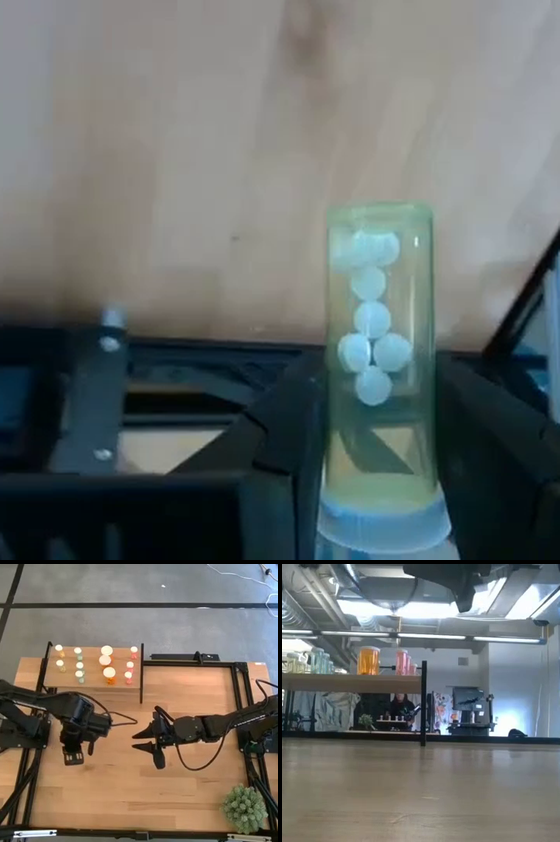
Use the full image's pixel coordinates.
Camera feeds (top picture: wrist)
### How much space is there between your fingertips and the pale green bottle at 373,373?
0.9 centimeters

